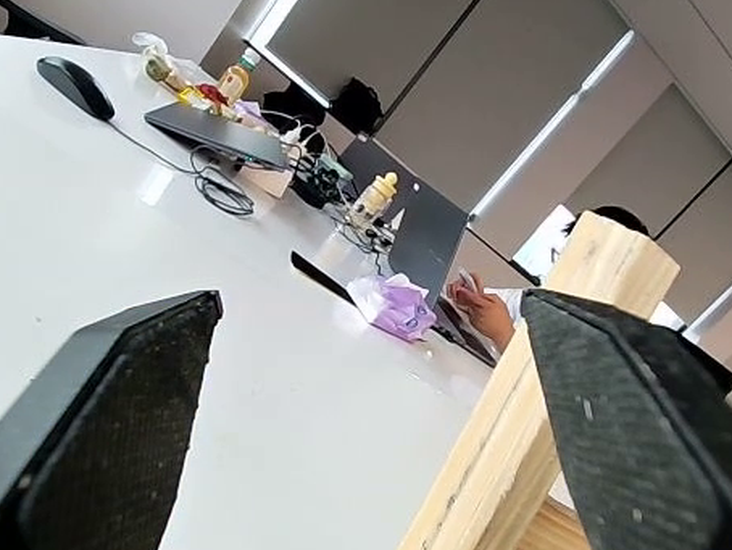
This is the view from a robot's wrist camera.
The difference in camera distance, the spot at (479,329) minus the spot at (47,249), is 89.3 centimetres.
From the viewpoint of this photo, the spot at (166,381) is 8.0 centimetres away.
The camera's distance to the spot at (179,205) comes out to 57.8 centimetres.
Measured from the camera, the spot at (586,350) is 7.6 centimetres away.
Of the spot at (234,199) and the spot at (55,105), the more distant from the viewpoint is the spot at (234,199).
